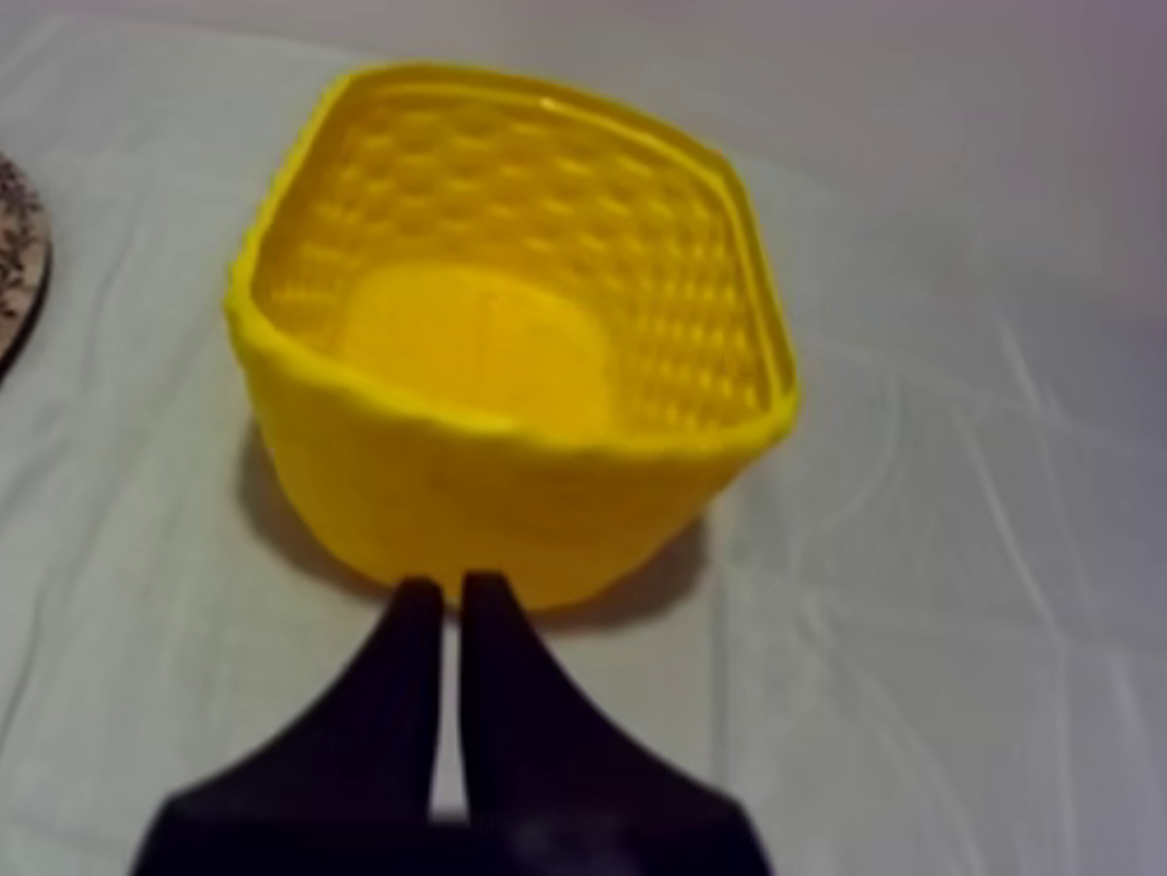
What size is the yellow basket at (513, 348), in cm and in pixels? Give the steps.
Actual size ≈ 17.0 cm
Opposite edges: (233, 280), (795, 407)
Size in pixels = √((795 − 233)² + (407 − 280)²) = 576 px
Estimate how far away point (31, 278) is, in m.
0.368
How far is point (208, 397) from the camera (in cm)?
36.0
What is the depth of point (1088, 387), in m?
0.532
